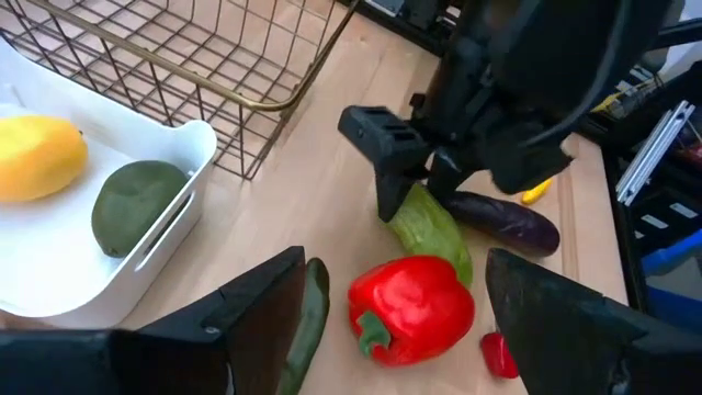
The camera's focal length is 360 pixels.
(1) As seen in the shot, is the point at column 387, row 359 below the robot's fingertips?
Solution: Yep.
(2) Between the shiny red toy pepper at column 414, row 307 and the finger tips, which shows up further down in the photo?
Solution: In the photo, the shiny red toy pepper at column 414, row 307 appears further down.
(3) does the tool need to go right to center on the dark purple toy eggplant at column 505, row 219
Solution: yep
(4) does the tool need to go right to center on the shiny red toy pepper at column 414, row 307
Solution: yep
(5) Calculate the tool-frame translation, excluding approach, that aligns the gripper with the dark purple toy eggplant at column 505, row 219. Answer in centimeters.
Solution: You'd move 13.8cm right and 8.1cm down.
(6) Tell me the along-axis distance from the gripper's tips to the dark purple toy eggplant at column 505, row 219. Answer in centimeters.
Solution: It's 22.5cm.
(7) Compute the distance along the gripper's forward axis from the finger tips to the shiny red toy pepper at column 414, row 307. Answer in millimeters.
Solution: The shiny red toy pepper at column 414, row 307 is 98mm ahead.
